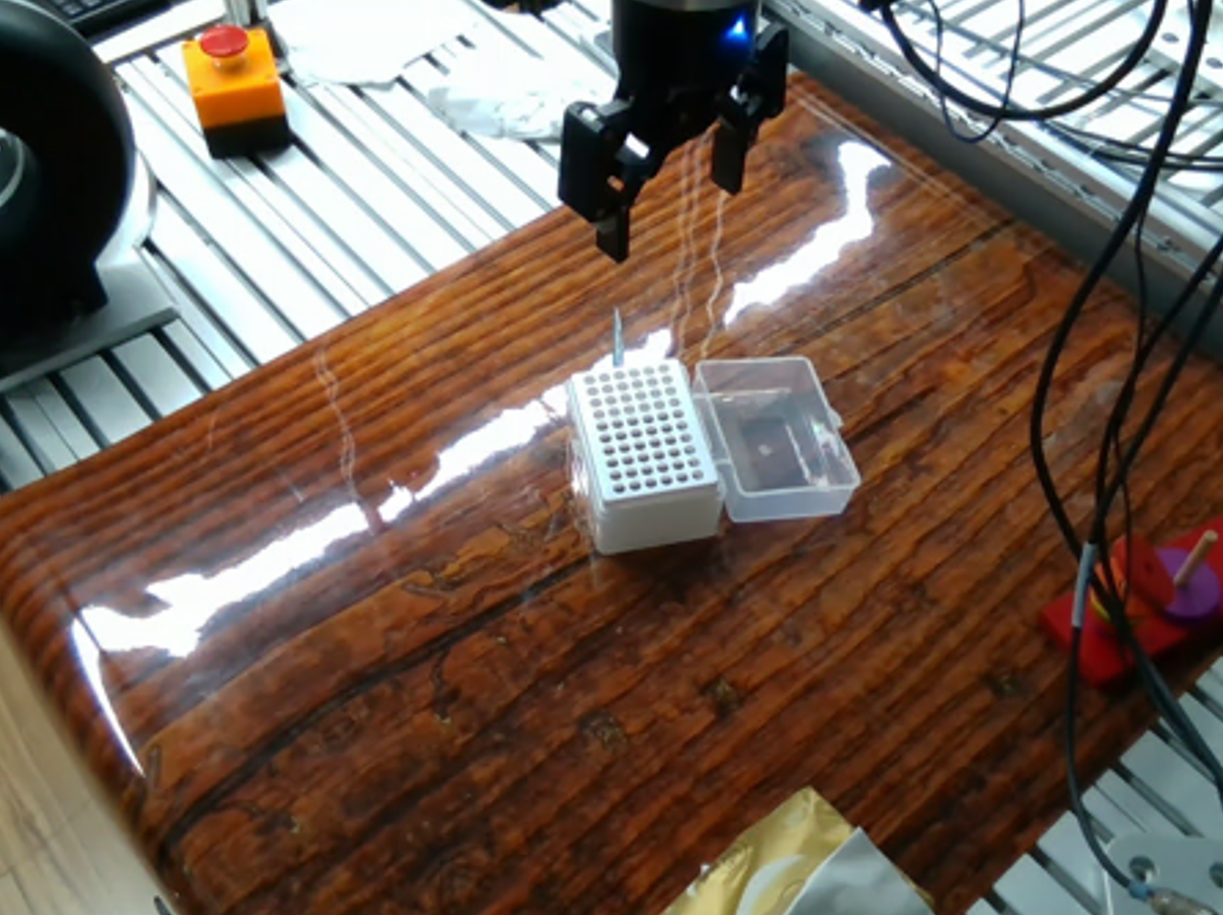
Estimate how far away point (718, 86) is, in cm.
66.9
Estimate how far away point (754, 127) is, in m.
0.724
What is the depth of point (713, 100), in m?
0.672
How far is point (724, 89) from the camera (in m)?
0.670
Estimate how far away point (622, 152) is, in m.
0.677
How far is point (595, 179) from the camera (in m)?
0.656
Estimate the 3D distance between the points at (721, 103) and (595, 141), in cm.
8.2
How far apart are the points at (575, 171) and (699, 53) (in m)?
0.095
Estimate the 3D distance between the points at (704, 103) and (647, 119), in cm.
4.2
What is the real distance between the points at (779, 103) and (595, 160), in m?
0.139
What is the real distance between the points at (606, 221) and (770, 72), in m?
0.124
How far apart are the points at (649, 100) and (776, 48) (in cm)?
9.1
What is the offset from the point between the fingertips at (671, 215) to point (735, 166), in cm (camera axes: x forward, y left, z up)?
0.0, -3.7, 2.9
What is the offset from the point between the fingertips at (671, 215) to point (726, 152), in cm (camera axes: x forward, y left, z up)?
-0.1, -3.2, 3.7
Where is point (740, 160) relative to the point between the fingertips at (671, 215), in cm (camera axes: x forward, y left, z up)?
-0.6, -4.0, 3.1
